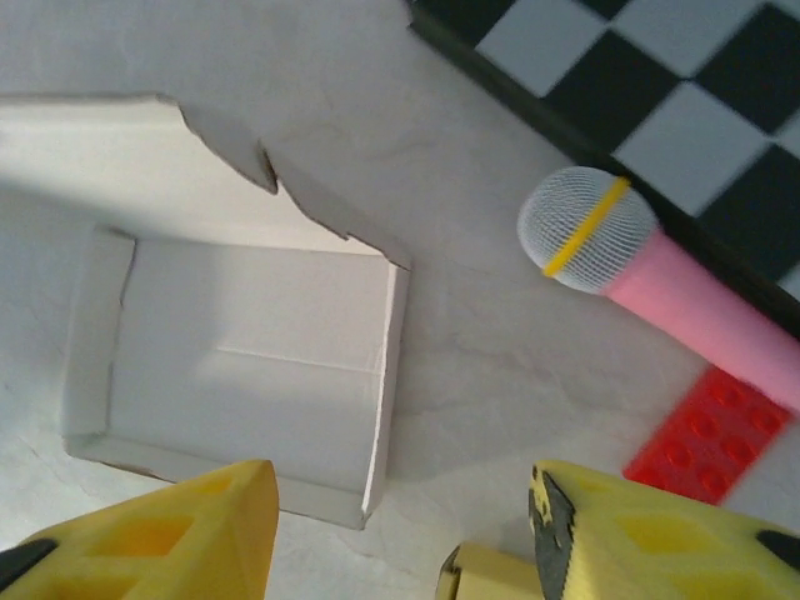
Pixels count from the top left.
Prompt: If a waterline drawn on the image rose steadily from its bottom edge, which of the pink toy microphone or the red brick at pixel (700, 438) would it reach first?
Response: The red brick.

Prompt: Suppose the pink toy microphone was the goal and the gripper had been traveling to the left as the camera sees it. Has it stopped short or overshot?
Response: Overshot.

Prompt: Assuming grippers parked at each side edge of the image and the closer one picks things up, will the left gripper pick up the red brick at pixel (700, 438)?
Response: No.

